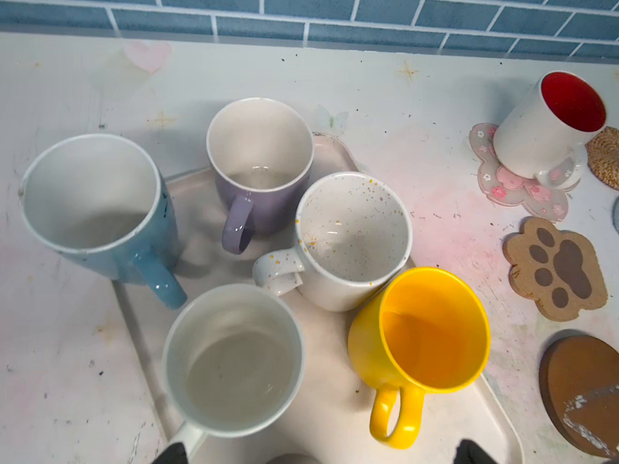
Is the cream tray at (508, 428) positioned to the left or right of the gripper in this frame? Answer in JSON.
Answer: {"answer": "right"}
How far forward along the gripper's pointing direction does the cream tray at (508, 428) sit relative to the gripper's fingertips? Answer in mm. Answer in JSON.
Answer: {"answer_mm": 137}
